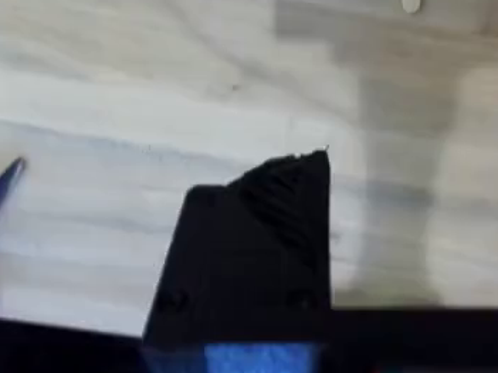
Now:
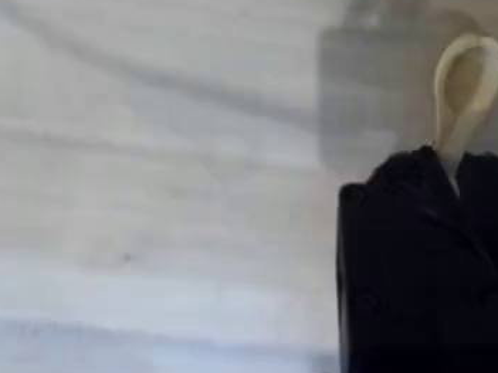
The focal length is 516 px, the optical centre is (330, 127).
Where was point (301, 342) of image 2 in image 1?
[340, 168]
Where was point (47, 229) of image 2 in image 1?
[184, 58]
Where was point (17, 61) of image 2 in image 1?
out of view
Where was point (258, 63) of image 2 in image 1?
out of view
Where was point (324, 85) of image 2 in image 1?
out of view
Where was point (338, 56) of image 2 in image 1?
out of view
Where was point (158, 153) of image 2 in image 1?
out of view
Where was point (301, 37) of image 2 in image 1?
out of view
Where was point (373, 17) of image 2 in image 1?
out of view
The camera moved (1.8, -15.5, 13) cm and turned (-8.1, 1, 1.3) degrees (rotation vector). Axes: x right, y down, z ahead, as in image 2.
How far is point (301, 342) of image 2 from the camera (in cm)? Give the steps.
Match in image 1: (340, 168)
Lens distortion: small
Corrected for the turn = (340, 168) rotated by (8.1, -1, -1.3) degrees = (331, 95)
Disparity in y = 95 - 342 = -247 px
Pixels from centre = 95 - 127 = -32 px
Depth = (focal length × move down - pixels from centre × move ahead) / disparity = (516 × (-15.5) - (-32) × 13) / (-247) = (-7998 - (-416)) / (-247) = -7582 / (-247) = 30.7 cm
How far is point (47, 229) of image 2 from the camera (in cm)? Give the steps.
Match in image 1: (184, 58)
Lens distortion: small
Corrected for the turn = (184, 58) rotated by (8.1, -1, -1.3) degrees = (167, -15)
Disparity in y = -15 - 229 = -244 px
Pixels from centre = -15 - 127 = -142 px
Depth = (focal length × move down - pixels from centre × move ahead) / disparity = (516 × (-15.5) - (-142) × 13) / (-244) = (-7998 - (-1846)) / (-244) = -6152 / (-244) = 25.2 cm
